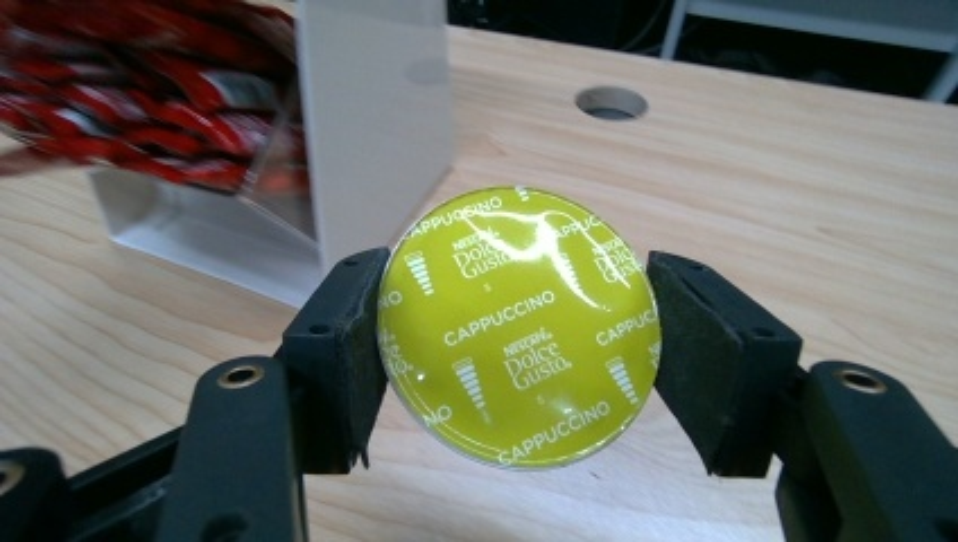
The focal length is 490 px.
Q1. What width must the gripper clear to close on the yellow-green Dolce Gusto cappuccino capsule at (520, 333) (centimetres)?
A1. 4.6 cm.

